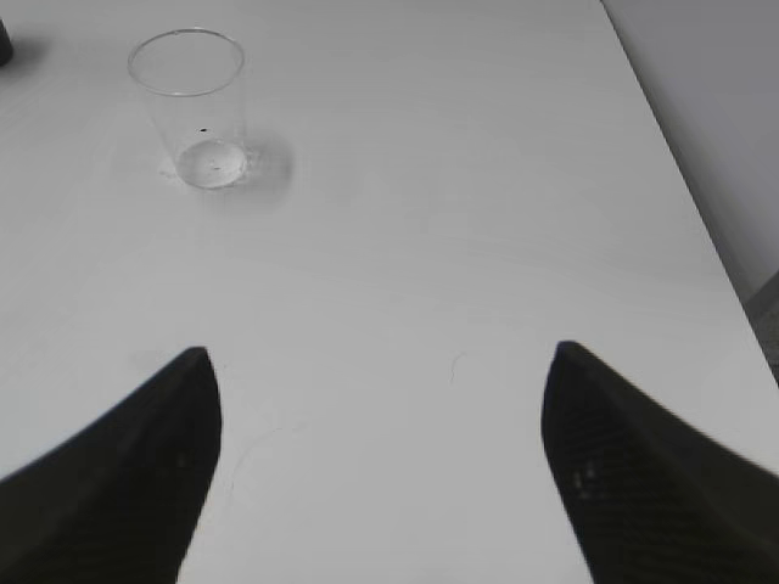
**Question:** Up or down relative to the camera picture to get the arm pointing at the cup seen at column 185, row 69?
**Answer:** Per the wrist feed, pointing the jaws at the cup seen at column 185, row 69 needs a move up.

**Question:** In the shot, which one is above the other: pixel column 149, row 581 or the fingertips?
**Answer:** In the shot, the fingertips are above pixel column 149, row 581.

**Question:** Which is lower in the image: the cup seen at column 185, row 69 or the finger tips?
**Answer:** In the image, the finger tips appear lower than the cup seen at column 185, row 69.

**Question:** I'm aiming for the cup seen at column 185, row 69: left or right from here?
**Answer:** With respect to the fingers, the cup seen at column 185, row 69 is located on the left.

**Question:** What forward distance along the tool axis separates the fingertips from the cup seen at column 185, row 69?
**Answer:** To be level with the cup seen at column 185, row 69, the gripper must still advance 35.6 centimeters.

